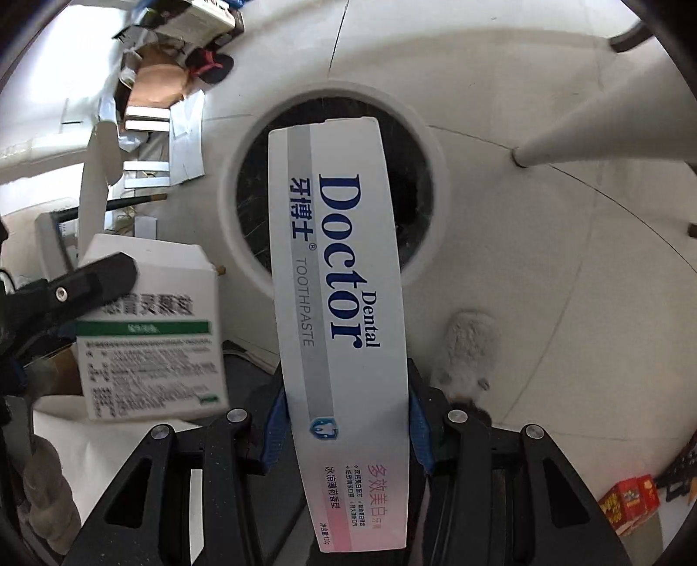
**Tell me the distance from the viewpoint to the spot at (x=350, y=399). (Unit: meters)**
Looks like 0.092 metres.

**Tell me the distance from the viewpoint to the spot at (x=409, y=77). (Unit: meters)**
Looks like 0.397 metres.

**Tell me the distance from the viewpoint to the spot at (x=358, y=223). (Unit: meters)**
Looks like 0.089 metres.

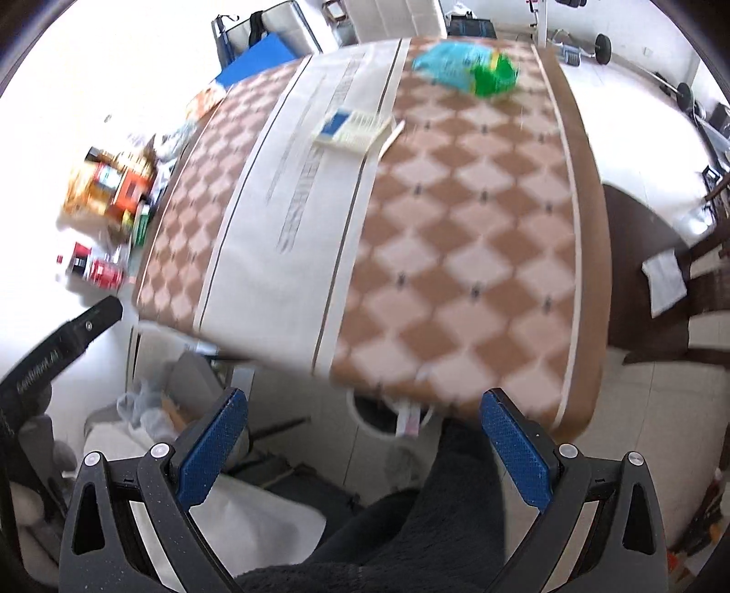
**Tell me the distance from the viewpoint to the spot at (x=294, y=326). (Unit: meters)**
Looks like 0.361 metres.

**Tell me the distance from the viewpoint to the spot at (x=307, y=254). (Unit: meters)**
Looks like 0.366 metres.

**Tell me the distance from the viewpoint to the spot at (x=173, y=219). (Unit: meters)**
Looks like 0.507 metres.

